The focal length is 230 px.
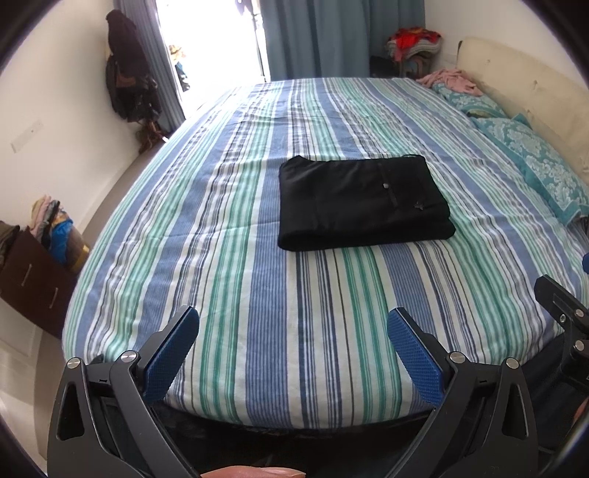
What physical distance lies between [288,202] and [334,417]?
33.6 centimetres

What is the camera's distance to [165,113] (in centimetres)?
193.5

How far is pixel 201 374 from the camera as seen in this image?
0.243 meters

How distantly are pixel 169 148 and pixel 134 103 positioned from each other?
5.250 ft

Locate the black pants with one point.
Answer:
(363, 202)

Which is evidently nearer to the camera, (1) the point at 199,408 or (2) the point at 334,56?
(1) the point at 199,408

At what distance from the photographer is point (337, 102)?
34.35 inches

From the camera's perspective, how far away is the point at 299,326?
0.277 m

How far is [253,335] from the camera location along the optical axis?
0.276m

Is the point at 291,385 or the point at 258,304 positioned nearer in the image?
the point at 291,385

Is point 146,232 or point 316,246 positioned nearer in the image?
point 316,246

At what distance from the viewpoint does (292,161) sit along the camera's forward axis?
1.592 feet

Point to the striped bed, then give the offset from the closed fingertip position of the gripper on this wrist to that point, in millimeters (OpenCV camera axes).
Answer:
[228, 257], offset (-105, -10, 241)

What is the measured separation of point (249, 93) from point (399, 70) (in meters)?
1.574

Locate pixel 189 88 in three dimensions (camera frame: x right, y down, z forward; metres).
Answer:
(-1.356, -2.059, 2.267)

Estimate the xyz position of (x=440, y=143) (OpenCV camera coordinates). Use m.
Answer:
(0.513, -0.344, 0.601)

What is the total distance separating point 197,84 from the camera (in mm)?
2360

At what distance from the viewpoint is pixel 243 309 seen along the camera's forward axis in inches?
11.95

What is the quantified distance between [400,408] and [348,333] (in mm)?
127
